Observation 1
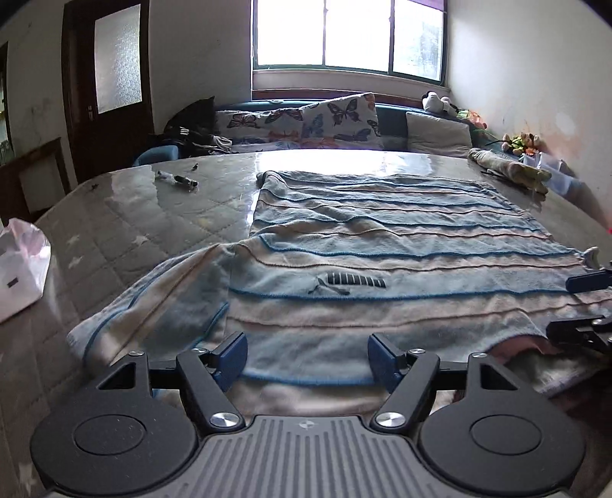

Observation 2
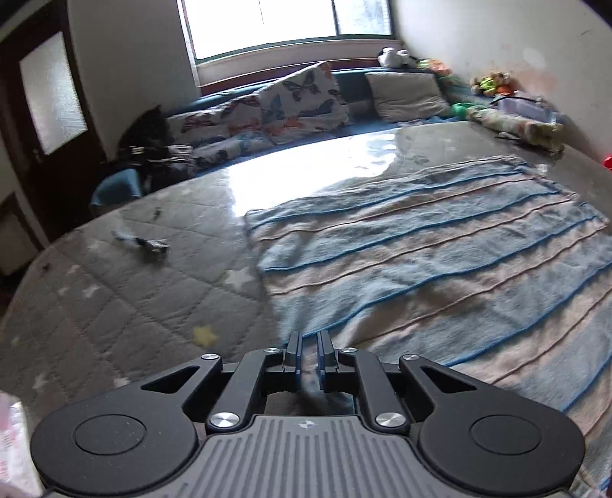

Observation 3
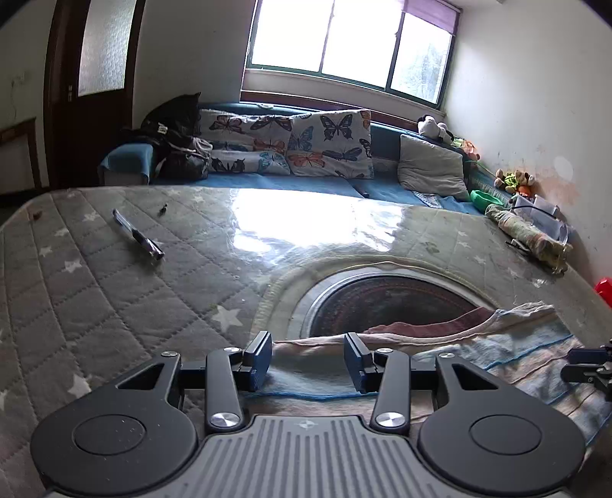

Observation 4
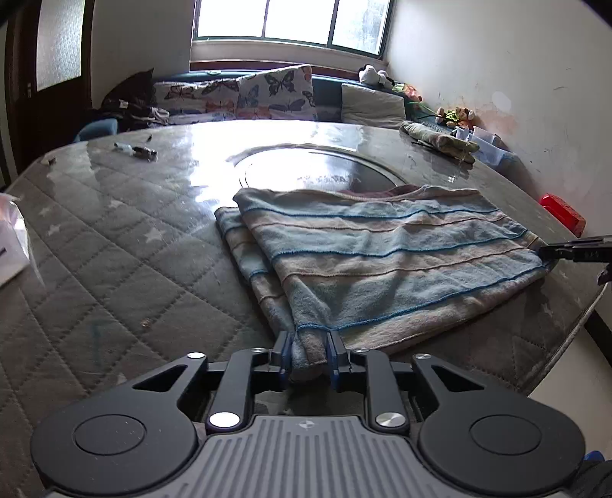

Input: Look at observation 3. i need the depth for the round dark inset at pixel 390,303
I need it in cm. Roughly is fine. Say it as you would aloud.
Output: Twenty-eight centimetres.
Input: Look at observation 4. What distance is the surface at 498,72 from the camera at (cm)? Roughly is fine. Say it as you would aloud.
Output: One hundred forty-one centimetres.
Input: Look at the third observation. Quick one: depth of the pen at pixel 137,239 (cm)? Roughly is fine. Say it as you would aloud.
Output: Twenty-seven centimetres.
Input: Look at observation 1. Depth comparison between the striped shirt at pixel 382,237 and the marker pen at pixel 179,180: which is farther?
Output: The marker pen.
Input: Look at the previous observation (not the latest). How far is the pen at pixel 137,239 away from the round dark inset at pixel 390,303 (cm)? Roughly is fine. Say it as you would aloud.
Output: Twenty-eight centimetres.
